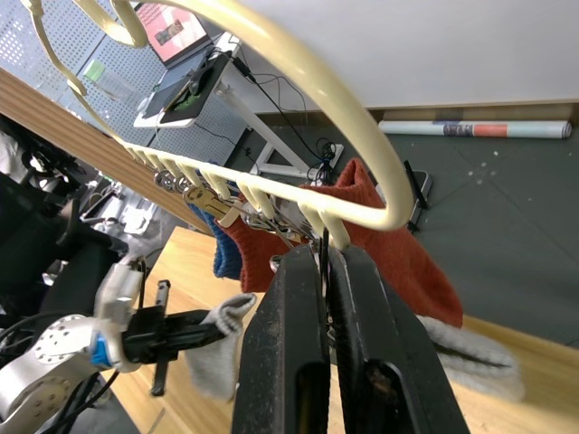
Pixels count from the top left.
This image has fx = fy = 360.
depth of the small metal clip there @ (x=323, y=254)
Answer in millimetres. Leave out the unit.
90

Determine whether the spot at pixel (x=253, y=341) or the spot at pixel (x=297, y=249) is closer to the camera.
spot at pixel (x=253, y=341)

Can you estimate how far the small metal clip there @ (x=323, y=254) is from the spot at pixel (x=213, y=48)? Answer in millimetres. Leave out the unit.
1260

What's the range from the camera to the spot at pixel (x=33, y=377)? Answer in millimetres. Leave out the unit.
324

